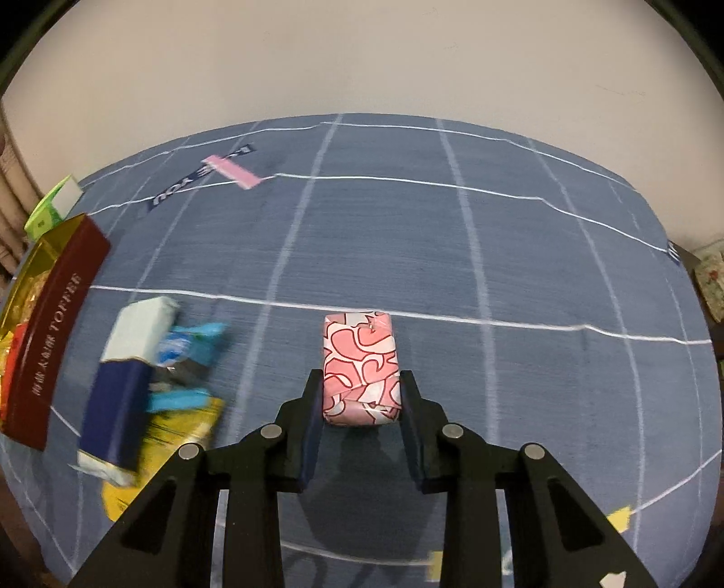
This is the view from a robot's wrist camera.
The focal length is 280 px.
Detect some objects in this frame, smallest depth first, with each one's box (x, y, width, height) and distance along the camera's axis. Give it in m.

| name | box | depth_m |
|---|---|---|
| yellow wrapped candy | [101, 398, 123, 124] | 0.104 |
| blue wrapped candy | [152, 322, 74, 70] | 0.115 |

